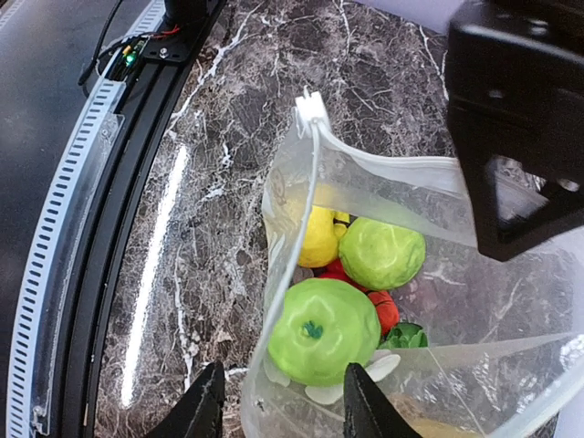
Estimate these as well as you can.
<question>Would the lens need a longer focus distance for the yellow lemon @ 319,251 than for the white slotted strip @ 106,90?</question>
<answer>no</answer>
<question>Facing the same way as the lens, would the white slotted strip @ 106,90 be off to your left or right?</question>
<answer>left</answer>
<question>Would packing the white slotted strip @ 106,90 away shrink the tally of items right of the gripper in the camera's view?</question>
<answer>no</answer>
<question>If the photo were a map with north at the top, would the white slotted strip @ 106,90 be south of the yellow lemon @ 319,251?</question>
<answer>no</answer>
